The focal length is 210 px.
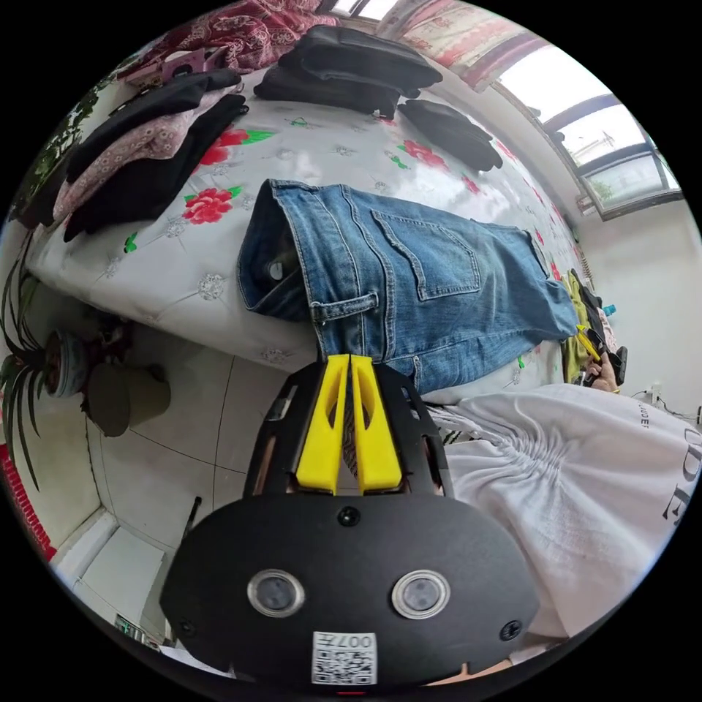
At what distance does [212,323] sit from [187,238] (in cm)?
13.4

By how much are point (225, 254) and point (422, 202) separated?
1.258ft

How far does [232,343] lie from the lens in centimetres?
23.7

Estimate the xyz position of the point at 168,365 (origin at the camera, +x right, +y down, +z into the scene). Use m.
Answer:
(-1.045, 0.050, 0.884)

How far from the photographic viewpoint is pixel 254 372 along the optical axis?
1.060 meters

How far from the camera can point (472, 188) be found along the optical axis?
0.426 meters

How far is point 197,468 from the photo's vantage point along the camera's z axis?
34.18 inches

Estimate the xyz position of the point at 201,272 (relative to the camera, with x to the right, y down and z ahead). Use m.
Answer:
(-0.194, -0.109, 0.209)

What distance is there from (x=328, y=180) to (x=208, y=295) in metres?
0.273

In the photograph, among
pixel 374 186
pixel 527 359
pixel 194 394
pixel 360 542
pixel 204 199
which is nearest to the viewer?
pixel 360 542

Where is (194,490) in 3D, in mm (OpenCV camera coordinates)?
(-931, 783, 835)

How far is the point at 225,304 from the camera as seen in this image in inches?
8.67

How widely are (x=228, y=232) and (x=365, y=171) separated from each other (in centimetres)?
28.5

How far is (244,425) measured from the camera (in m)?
1.009

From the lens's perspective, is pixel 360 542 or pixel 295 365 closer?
pixel 360 542

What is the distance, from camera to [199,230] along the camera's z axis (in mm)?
207

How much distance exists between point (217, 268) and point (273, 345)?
0.127m

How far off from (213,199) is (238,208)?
0.052 metres

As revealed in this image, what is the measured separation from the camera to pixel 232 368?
3.331 ft

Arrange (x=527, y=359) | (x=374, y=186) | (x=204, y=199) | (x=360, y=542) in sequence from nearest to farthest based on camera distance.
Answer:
(x=360, y=542) < (x=204, y=199) < (x=374, y=186) < (x=527, y=359)

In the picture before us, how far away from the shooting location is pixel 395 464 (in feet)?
0.217

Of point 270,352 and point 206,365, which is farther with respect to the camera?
point 206,365
